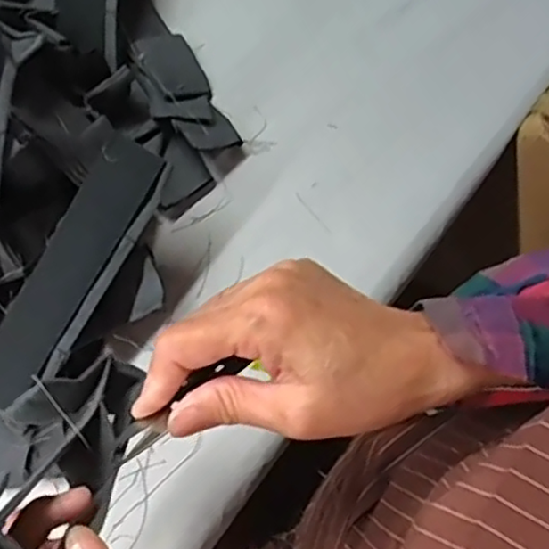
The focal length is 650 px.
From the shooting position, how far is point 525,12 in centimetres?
54.4

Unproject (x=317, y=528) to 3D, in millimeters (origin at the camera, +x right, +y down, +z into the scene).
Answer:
(29, 171, 430)

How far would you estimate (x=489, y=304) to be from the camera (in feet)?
0.95

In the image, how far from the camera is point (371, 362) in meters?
0.26

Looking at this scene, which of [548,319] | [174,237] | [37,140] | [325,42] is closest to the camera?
[548,319]

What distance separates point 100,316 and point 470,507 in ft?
0.84

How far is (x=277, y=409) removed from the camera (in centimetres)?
25.8

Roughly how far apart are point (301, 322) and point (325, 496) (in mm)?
232

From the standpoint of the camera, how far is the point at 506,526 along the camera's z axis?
0.766ft

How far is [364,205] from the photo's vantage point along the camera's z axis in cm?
48.0

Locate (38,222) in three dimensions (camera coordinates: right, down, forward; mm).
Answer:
(-147, -32, 406)

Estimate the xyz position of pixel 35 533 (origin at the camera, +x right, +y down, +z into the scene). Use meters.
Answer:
(-0.093, 0.100, 0.247)

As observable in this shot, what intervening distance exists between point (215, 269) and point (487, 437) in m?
0.21

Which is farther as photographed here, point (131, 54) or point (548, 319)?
point (131, 54)

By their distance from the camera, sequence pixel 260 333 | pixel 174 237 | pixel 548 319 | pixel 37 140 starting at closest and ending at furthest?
pixel 260 333 < pixel 548 319 < pixel 37 140 < pixel 174 237

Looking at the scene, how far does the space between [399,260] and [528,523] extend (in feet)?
0.85

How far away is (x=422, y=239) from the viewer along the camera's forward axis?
18.93 inches

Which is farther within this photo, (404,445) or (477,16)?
(477,16)

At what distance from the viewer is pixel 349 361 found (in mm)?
257

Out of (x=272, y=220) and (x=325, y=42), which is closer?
(x=272, y=220)

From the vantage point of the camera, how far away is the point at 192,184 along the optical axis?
1.544 feet

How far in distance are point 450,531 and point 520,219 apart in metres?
0.37

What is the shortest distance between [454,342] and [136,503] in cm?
25.0
